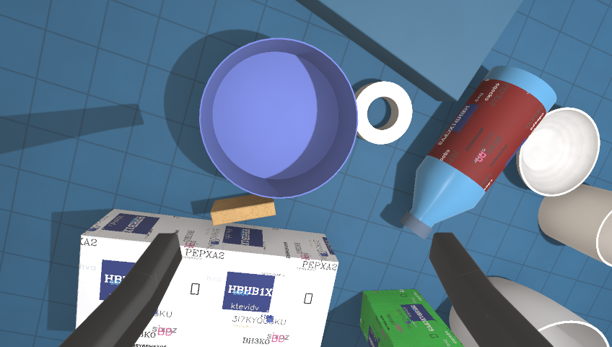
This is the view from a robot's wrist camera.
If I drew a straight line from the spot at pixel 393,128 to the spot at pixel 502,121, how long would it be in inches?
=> Approx. 3.7 in.
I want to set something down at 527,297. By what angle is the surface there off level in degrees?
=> Approx. 86 deg.
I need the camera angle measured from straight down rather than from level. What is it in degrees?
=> Approx. 15 deg.
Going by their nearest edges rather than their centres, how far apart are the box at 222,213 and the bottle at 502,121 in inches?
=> Approx. 5.0 in.
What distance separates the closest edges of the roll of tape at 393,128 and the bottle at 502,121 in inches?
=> Approx. 1.3 in.
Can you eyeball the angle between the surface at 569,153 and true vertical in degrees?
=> Approx. 53 deg.
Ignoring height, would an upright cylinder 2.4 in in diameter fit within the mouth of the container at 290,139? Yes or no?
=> Yes.
